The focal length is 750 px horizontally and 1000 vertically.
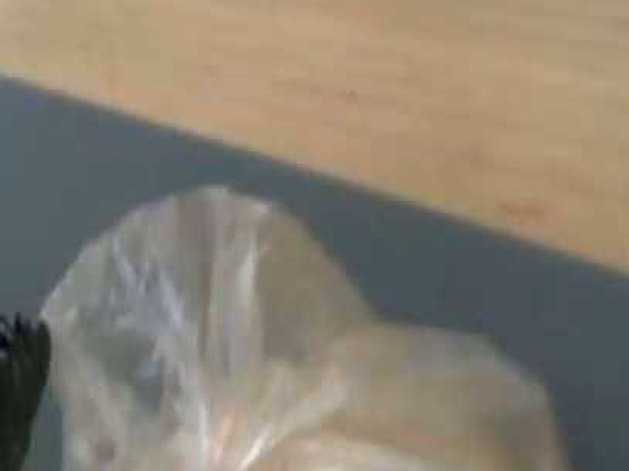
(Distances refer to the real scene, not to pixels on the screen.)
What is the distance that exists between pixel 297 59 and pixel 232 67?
0.022m

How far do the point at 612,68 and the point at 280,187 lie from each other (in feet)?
0.382

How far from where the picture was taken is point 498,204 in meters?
0.216

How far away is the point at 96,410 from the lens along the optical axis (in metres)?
0.151

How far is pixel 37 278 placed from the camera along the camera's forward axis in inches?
7.89

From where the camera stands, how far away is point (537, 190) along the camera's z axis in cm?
21.8

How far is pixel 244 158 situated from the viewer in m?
0.227

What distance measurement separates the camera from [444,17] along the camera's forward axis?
0.899 ft

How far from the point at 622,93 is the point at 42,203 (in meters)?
0.180

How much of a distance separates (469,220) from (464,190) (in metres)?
0.010

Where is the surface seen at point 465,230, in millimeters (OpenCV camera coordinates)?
(41, 0, 207)

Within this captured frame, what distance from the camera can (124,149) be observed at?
232 mm

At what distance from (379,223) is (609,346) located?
0.209ft

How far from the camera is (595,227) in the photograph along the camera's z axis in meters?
0.209

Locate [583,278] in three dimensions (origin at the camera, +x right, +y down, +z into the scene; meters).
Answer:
(0.069, 0.009, 0.195)

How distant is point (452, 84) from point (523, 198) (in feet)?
0.152

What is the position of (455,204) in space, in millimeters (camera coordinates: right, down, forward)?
(40, -6, 216)

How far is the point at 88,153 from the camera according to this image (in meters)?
0.232
